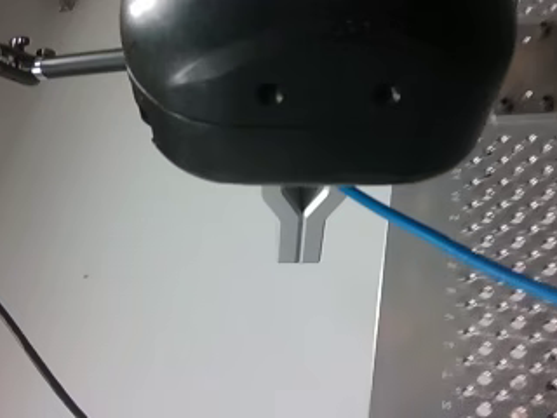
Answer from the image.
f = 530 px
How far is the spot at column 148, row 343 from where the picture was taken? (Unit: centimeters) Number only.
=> 121.4
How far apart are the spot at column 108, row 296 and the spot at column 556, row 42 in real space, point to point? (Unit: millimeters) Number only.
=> 1137
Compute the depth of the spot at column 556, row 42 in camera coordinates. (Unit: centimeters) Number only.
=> 45.7
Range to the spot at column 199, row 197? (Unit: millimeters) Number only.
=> 1381
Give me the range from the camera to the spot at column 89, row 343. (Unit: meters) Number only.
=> 1.261
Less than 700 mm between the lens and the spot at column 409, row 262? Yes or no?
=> Yes.
